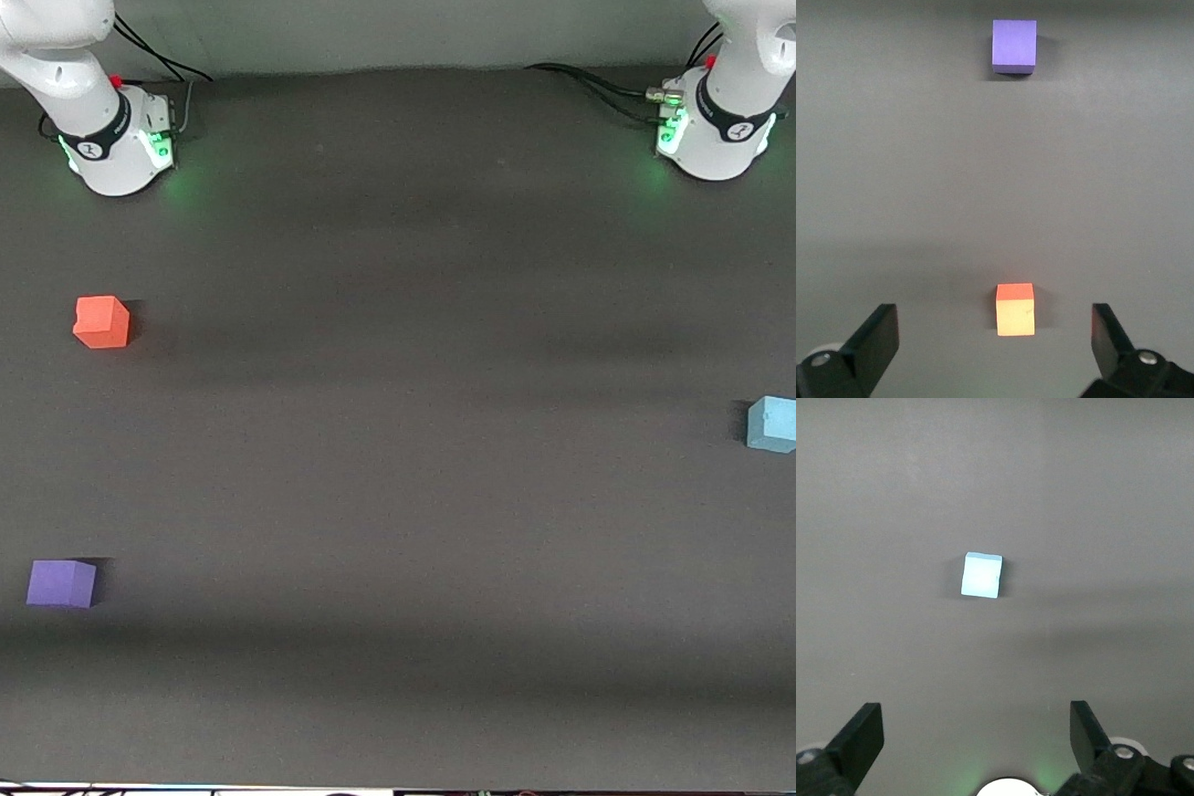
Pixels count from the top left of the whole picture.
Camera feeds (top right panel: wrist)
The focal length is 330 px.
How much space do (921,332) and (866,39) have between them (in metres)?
0.507

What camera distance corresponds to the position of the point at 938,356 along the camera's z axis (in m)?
0.615

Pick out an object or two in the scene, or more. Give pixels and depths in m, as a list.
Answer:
- cube [1015, 308]: 0.529 m

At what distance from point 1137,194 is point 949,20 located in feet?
1.358

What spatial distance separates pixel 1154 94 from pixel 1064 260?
31.0 centimetres

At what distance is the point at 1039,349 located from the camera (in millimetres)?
602

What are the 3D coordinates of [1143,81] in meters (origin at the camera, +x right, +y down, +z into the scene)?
(0.238, -0.188, 0.514)

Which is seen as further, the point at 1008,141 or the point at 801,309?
the point at 801,309

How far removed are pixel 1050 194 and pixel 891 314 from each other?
432mm

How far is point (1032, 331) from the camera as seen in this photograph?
1.745ft

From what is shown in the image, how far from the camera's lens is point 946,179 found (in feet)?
1.829

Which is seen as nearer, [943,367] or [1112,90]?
[1112,90]

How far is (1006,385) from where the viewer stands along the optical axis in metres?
0.618

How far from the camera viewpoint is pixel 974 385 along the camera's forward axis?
2.040 feet

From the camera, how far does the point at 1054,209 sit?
1.828 ft

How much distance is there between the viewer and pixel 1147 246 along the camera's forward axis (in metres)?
0.559

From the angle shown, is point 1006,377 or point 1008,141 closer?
point 1008,141

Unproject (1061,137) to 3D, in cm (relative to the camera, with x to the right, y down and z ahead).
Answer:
(10.9, -10.0, 53.6)
